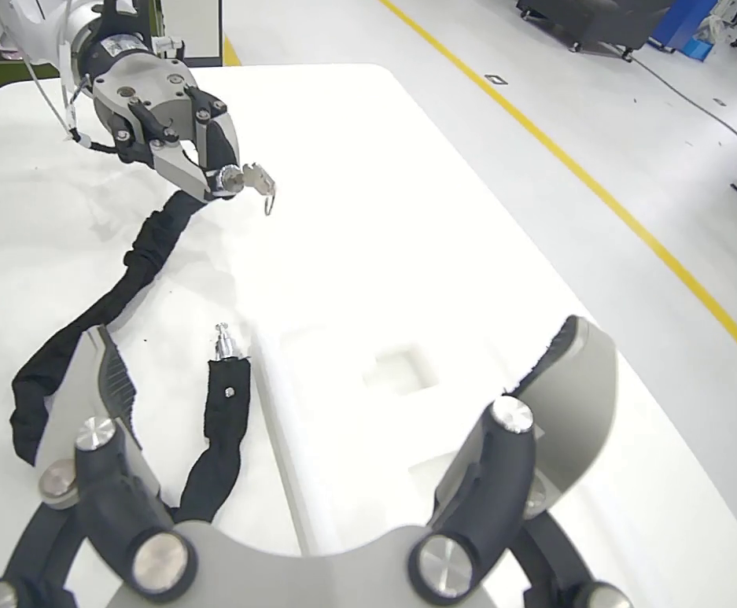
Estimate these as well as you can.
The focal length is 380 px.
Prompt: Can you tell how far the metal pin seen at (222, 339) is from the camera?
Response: 30.3 centimetres from the camera.

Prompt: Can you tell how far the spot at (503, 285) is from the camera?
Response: 41.4 centimetres from the camera.

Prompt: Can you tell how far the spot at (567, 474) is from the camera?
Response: 8.0 centimetres from the camera.

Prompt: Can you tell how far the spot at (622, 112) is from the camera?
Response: 266.6 centimetres from the camera.

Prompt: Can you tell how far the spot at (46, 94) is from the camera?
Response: 42.8 centimetres from the camera.

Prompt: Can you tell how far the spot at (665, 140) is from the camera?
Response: 257.2 centimetres from the camera.

